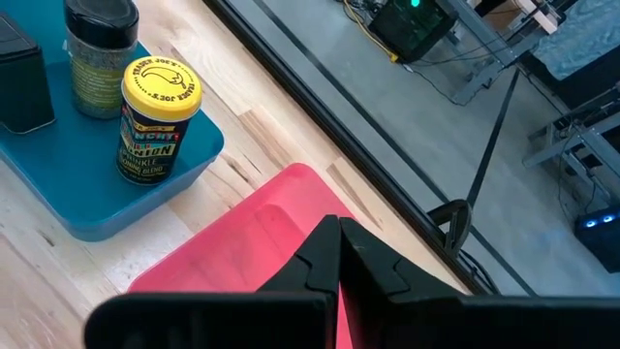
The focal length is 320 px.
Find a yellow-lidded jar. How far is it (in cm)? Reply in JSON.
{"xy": [162, 91], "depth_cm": 20.4}
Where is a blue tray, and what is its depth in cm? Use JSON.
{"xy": [61, 156], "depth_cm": 25.8}
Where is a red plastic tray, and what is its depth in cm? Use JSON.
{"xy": [237, 252], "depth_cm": 29.6}
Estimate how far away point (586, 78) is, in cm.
394.5
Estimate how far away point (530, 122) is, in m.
3.512
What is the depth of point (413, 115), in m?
2.321
